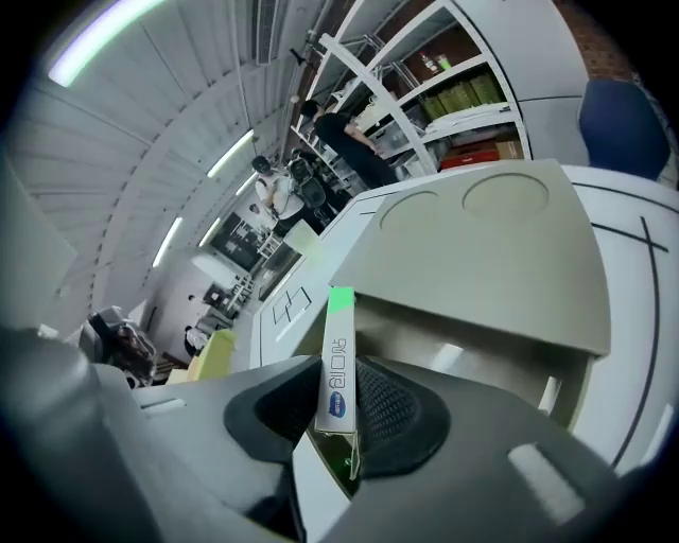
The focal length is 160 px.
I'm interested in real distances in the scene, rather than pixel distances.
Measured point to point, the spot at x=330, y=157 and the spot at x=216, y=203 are 3.95 meters apart.
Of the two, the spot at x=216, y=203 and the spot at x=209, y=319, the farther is the spot at x=216, y=203.
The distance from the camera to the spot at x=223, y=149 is 2.35 meters.
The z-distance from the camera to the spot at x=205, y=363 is 0.91 meters.
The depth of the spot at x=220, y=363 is 1.04 meters.
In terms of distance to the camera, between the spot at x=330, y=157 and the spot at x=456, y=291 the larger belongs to the spot at x=330, y=157.
